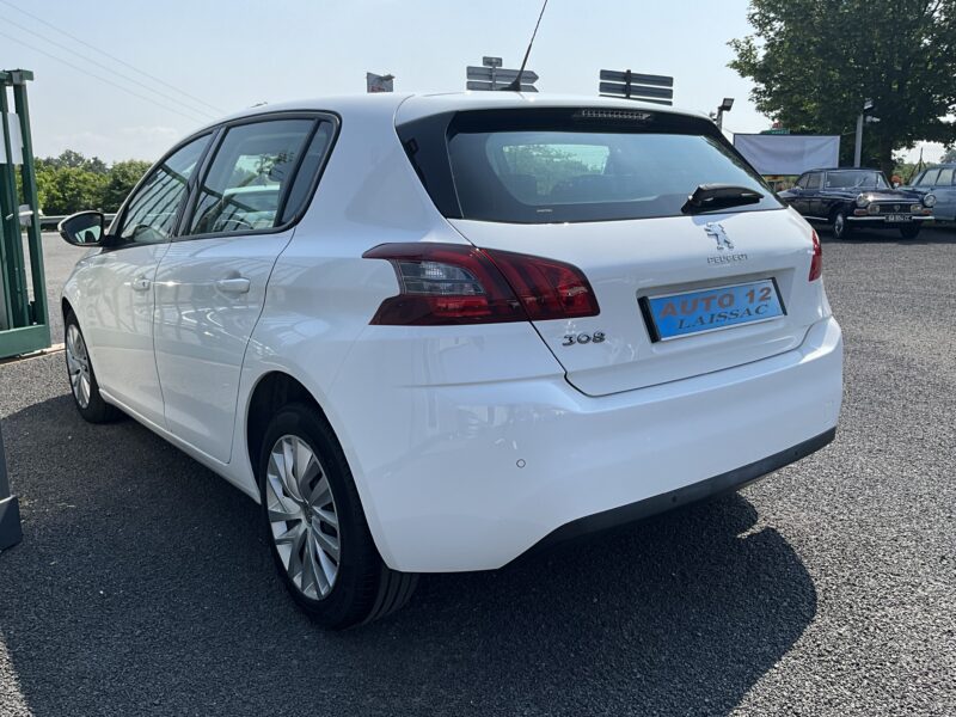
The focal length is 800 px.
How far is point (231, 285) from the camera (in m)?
2.165
